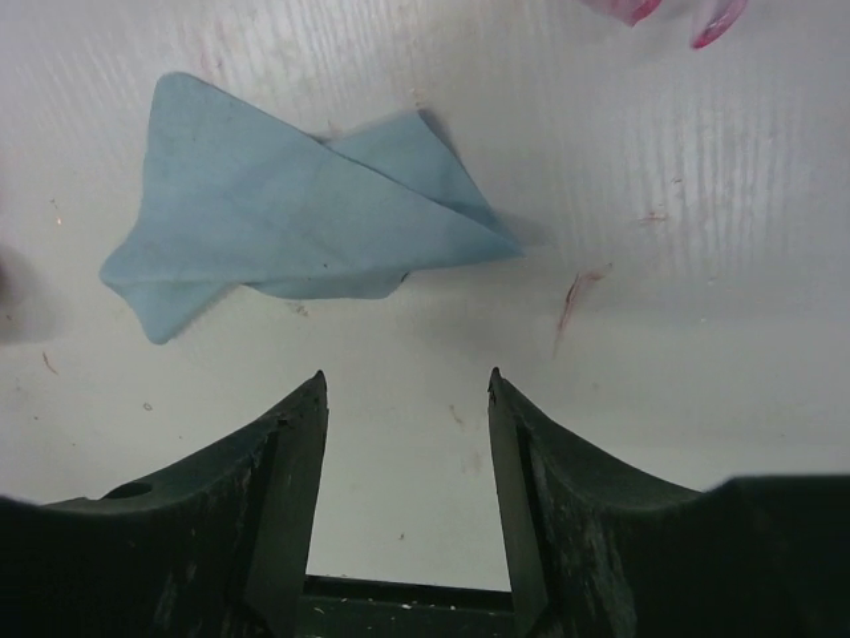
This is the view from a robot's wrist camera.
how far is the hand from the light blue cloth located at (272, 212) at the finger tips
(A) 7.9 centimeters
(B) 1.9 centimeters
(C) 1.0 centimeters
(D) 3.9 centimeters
A
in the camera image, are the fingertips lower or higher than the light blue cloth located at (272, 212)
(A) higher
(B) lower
B
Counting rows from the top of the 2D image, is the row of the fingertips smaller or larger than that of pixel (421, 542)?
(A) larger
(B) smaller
B
